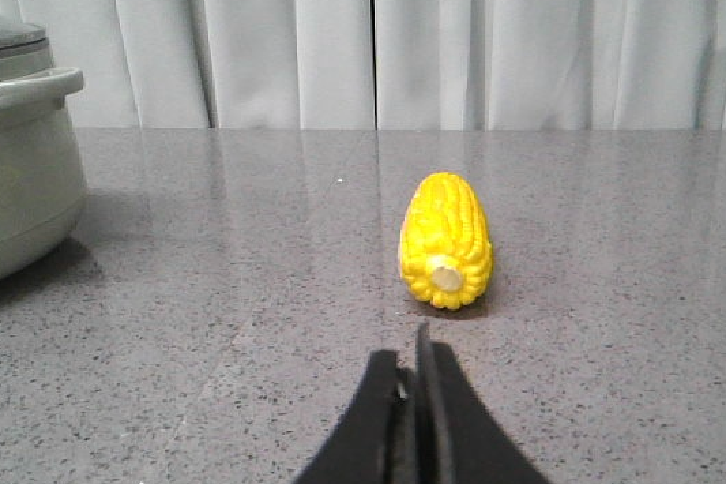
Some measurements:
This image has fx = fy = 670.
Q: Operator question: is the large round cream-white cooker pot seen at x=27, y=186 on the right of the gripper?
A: No
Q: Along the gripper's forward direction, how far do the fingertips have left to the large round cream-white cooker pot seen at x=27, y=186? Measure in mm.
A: 270
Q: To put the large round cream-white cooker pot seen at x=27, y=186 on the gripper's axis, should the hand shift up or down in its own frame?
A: down
